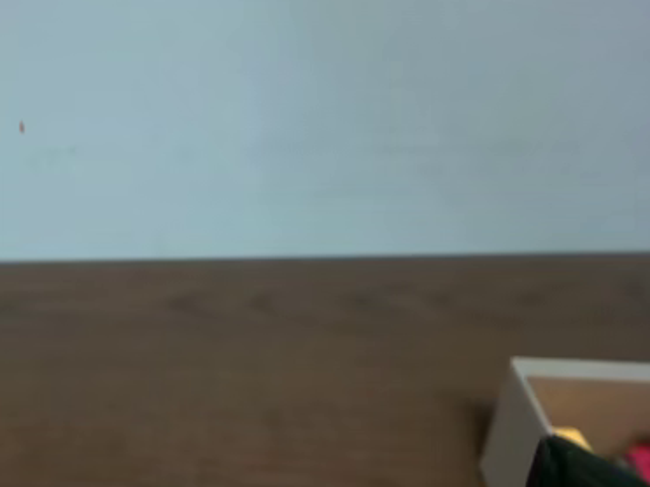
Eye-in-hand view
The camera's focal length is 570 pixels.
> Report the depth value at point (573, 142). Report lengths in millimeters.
Roughly 696 mm
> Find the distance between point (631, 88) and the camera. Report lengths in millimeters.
Roughly 676 mm
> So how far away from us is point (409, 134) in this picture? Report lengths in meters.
Roughly 0.659 m
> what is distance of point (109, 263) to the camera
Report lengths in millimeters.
Roughly 668 mm
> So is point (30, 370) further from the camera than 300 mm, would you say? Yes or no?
Yes
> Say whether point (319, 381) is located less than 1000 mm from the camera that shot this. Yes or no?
Yes
